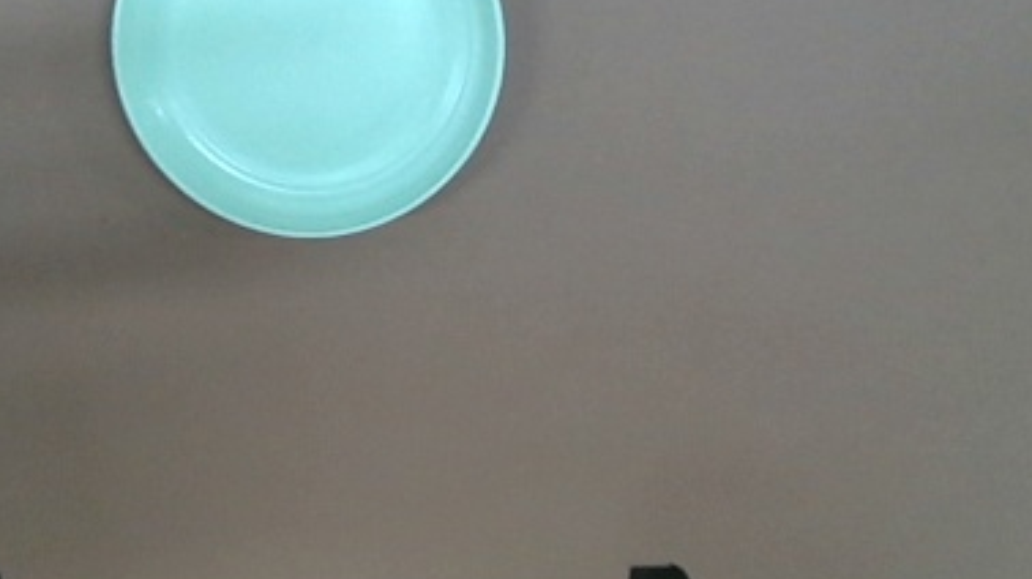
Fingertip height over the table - 16.9 inches
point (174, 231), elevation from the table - 0.0 inches
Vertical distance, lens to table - 22.2 inches
